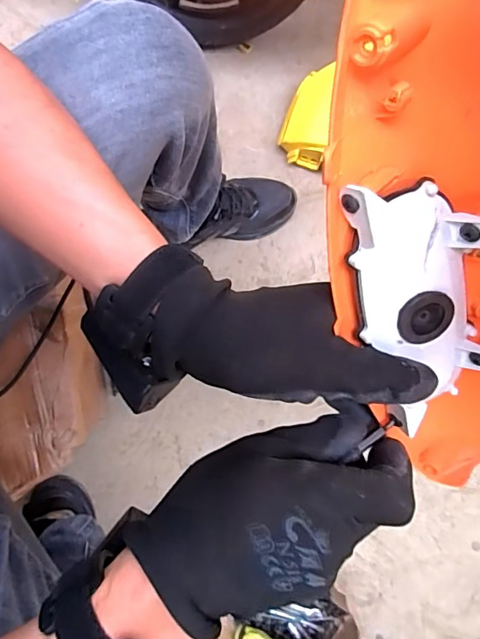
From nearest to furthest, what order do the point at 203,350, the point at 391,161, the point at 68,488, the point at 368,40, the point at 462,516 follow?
1. the point at 368,40
2. the point at 391,161
3. the point at 203,350
4. the point at 68,488
5. the point at 462,516

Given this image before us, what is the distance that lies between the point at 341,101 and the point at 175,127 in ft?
0.51

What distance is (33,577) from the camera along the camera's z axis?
13.70 inches

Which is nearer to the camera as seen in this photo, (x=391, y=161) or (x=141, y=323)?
(x=391, y=161)

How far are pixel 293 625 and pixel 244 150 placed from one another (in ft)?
2.43

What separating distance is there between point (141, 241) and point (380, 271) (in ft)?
0.39

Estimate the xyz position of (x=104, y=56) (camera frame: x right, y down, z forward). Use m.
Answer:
(-0.083, -0.160, 0.263)

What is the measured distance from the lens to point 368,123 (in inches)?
7.29

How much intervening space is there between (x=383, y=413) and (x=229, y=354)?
11.6 cm

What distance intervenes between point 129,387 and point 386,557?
0.63m

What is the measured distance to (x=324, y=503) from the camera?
220mm

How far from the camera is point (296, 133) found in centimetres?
74.0

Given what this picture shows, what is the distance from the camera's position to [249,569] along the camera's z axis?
219 mm

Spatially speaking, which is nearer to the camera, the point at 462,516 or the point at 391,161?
the point at 391,161

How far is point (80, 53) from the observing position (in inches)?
10.39

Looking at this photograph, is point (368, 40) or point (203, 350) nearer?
point (368, 40)

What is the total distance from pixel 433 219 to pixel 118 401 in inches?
24.24

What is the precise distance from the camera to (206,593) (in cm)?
22.2

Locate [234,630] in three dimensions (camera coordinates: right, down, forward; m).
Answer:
(-0.010, 0.436, 0.688)

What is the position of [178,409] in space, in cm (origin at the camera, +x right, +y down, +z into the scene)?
(-9.8, 13.9, 72.9)

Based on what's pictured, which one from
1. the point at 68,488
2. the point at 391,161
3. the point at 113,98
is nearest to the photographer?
the point at 391,161

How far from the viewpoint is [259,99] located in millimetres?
802

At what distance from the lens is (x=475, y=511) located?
0.75 m
